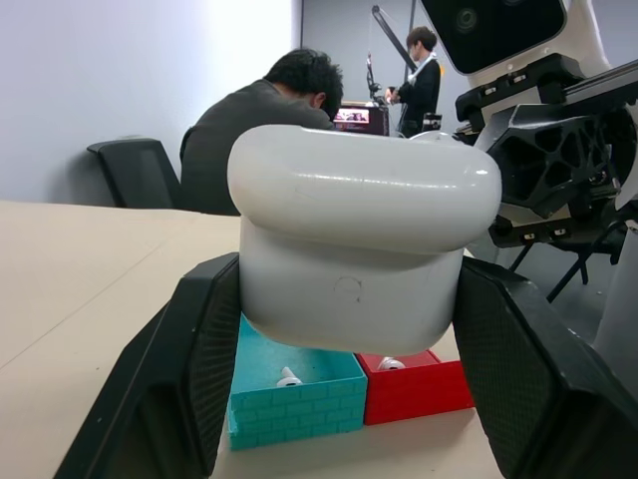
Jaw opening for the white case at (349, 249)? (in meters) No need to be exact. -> 0.05
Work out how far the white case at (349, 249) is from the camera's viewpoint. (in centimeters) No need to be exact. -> 8
